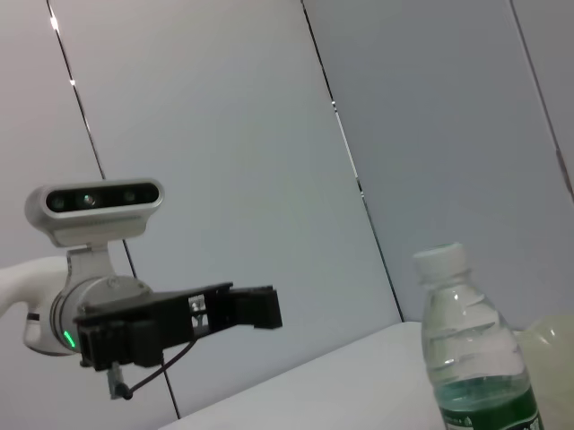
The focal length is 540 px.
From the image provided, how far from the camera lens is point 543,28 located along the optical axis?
55.3cm

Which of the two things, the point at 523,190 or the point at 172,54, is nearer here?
the point at 523,190

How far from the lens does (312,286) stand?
0.892 metres

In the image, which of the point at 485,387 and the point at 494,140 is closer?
the point at 485,387

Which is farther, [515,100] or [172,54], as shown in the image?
[172,54]

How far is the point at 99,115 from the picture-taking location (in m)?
0.802

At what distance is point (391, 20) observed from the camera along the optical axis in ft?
2.458

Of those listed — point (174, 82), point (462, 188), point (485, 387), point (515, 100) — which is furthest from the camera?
point (174, 82)

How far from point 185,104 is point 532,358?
0.603 metres

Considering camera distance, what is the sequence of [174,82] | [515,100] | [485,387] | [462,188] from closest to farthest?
[485,387] → [515,100] → [462,188] → [174,82]

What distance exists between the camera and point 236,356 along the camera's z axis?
0.838m

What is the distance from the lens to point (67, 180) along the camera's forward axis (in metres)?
0.779

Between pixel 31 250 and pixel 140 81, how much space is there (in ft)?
0.958

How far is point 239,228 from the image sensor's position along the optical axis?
0.858 metres

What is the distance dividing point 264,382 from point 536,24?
1.975ft

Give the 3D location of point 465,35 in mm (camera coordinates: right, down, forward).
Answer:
(203, -213, 645)

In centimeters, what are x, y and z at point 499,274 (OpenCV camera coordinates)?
(26.7, 7.6, 70.9)

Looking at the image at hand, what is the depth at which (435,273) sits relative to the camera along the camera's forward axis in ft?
1.113

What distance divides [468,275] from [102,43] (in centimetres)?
67.9

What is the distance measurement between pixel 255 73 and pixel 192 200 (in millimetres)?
235

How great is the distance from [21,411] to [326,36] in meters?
0.716

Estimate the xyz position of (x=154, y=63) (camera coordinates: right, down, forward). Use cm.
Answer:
(-21.2, -23.5, 83.8)

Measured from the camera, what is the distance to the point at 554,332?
51.8 cm
